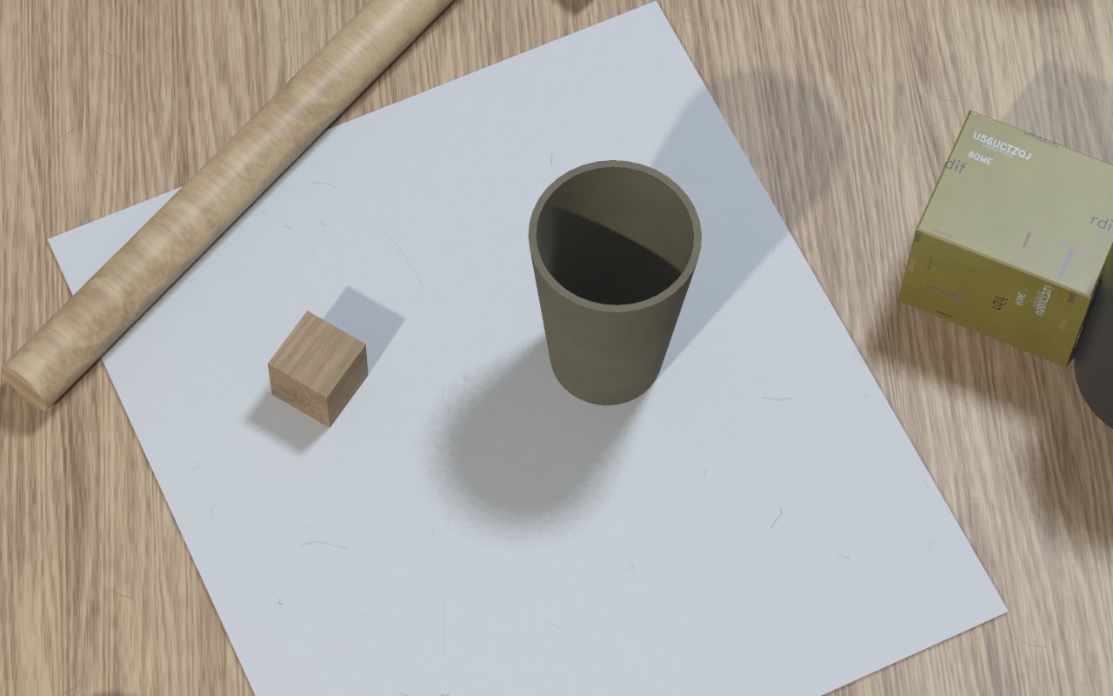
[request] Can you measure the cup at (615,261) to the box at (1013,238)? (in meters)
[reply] I'd say 0.16 m.
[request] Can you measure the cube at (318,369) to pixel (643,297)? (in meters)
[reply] I'd say 0.14 m.
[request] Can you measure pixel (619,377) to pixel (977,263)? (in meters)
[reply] I'd say 0.15 m.
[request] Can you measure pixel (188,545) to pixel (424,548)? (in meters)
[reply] I'd say 0.09 m.
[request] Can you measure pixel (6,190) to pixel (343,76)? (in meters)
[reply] I'd say 0.15 m.
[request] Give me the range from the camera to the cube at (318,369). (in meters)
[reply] Estimated at 1.23 m.
